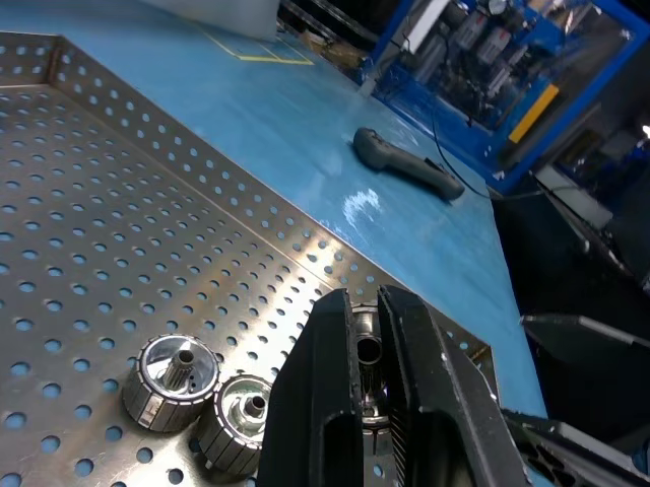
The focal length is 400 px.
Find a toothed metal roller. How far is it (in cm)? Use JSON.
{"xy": [170, 386], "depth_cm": 16.1}
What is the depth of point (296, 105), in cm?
70.7
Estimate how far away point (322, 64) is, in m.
1.05
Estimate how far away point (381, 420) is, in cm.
8.3
